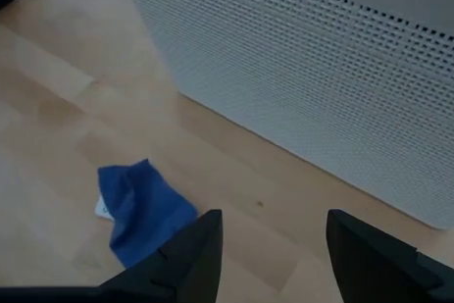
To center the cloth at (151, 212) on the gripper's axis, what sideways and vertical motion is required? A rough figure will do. left 10 centimetres, down 9 centimetres
